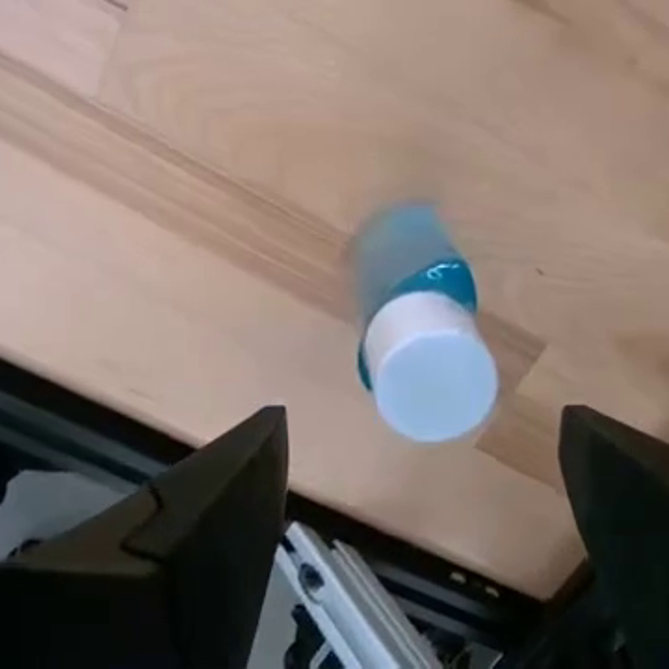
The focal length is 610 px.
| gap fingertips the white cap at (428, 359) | 15 millimetres |
